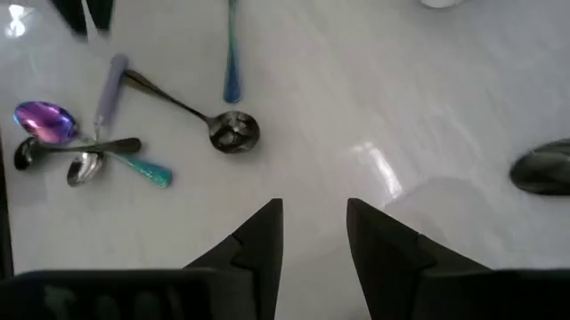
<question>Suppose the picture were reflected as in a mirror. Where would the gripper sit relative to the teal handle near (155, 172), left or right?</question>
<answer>left</answer>
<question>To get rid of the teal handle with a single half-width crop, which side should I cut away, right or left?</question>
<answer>left</answer>
